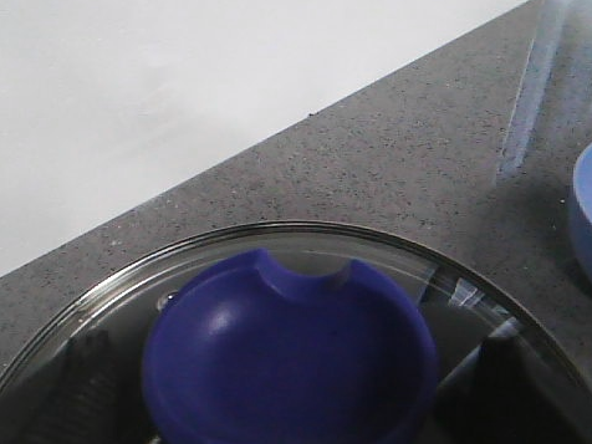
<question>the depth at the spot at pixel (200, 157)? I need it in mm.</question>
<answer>~469 mm</answer>
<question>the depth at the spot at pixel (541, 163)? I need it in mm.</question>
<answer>~483 mm</answer>
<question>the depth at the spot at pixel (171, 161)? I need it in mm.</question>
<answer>~450 mm</answer>
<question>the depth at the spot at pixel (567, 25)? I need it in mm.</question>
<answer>~645 mm</answer>
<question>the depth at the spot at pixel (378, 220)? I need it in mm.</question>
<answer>~441 mm</answer>
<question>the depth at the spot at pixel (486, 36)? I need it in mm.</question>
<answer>~629 mm</answer>
